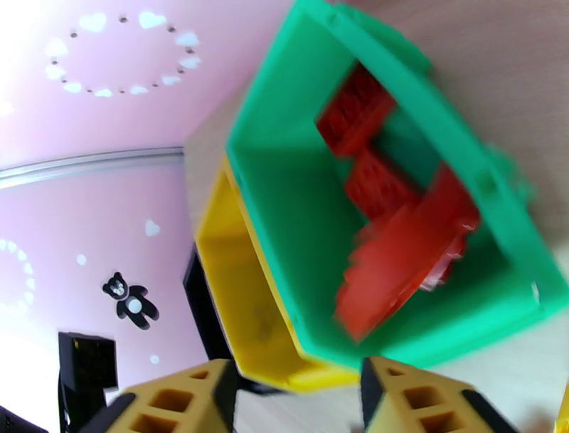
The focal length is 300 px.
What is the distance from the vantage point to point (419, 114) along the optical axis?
0.080 meters

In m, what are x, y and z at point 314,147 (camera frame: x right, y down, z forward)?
(0.015, -0.056, 0.213)

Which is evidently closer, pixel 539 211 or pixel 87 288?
pixel 539 211

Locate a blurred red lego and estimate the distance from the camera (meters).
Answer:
[405, 263], 0.110 meters

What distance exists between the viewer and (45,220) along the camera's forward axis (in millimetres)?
458

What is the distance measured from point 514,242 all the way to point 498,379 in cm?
12.4

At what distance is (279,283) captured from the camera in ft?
0.503

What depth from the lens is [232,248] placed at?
286 millimetres

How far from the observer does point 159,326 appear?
60.1 centimetres

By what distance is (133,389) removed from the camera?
63 mm

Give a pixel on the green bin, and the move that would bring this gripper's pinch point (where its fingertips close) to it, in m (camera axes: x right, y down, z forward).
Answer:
[284,214], offset (-0.008, -0.055, 0.085)

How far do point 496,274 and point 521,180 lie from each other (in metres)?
0.048

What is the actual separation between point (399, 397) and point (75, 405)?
21.3 cm

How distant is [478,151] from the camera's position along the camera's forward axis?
67mm

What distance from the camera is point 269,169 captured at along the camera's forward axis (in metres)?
0.190

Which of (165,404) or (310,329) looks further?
(310,329)

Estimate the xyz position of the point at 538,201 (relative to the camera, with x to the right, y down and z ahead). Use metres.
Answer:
(0.118, -0.011, 0.106)

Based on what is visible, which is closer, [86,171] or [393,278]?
[393,278]

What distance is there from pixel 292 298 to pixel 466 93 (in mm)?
144
